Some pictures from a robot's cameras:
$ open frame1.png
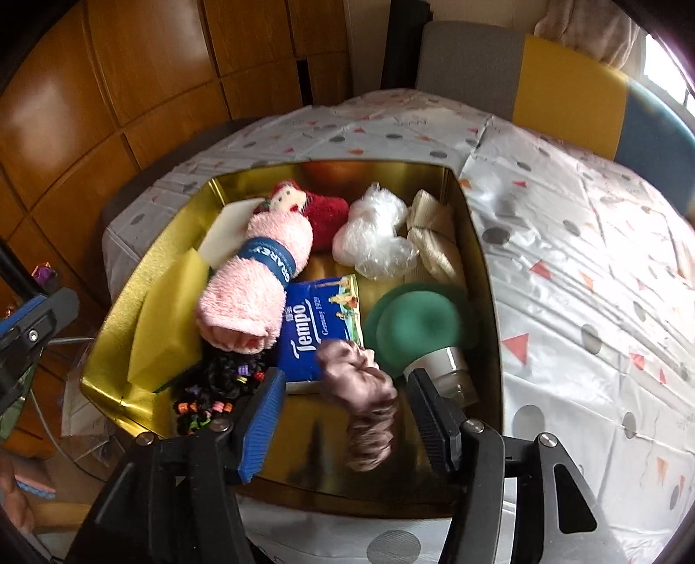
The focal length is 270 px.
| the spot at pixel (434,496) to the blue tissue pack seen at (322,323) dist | 5 inches |
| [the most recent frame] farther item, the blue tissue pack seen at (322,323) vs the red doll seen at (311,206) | the red doll |
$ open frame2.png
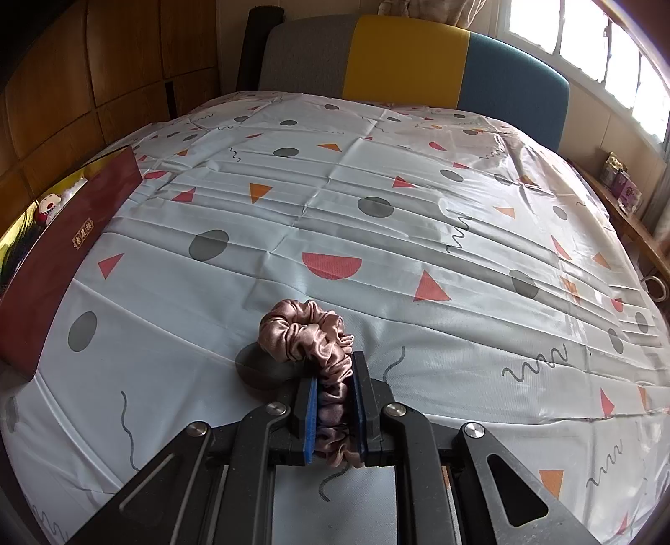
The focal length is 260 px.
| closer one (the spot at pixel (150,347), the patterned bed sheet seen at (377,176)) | the spot at pixel (150,347) |
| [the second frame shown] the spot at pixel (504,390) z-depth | 5 inches |
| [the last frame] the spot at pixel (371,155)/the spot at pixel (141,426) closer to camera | the spot at pixel (141,426) |
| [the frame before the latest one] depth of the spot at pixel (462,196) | 8 inches |
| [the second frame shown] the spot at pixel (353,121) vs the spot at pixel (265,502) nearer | the spot at pixel (265,502) |
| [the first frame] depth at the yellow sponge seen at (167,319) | 6 inches |
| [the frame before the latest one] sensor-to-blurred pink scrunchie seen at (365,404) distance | 4 inches |
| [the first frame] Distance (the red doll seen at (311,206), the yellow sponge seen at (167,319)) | 6 inches |
